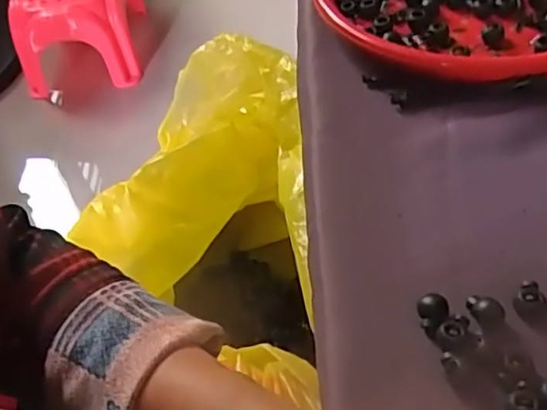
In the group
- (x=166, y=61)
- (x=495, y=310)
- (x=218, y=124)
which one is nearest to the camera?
(x=495, y=310)

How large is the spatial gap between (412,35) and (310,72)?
8.2 centimetres

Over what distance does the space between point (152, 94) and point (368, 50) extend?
993 mm

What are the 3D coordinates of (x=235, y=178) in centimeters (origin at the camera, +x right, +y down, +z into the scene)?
(-3.8, -2.5, 59.1)

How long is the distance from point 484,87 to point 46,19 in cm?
104.7

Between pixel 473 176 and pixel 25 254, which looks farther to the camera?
pixel 473 176

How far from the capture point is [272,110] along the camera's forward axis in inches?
23.84

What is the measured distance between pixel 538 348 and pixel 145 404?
19.7 cm

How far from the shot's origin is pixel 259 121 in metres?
0.631

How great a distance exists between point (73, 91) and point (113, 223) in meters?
0.899

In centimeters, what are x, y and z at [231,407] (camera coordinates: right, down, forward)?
(-1.8, 8.1, 24.7)

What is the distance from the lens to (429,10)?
1.678ft

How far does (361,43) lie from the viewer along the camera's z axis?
1.520ft

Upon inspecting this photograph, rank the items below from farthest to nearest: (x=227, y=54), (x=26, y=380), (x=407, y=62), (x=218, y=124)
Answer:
1. (x=227, y=54)
2. (x=218, y=124)
3. (x=407, y=62)
4. (x=26, y=380)

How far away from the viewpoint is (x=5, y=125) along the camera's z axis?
5.018 ft

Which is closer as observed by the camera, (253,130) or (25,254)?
(25,254)

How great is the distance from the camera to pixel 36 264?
31.3 centimetres

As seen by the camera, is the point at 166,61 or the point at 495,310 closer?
the point at 495,310

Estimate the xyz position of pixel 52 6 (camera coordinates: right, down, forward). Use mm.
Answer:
(-452, -403, 1242)

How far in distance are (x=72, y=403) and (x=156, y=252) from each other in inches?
12.38

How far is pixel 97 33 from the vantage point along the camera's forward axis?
4.137ft

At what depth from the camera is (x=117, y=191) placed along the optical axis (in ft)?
1.827

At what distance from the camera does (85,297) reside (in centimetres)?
29.9
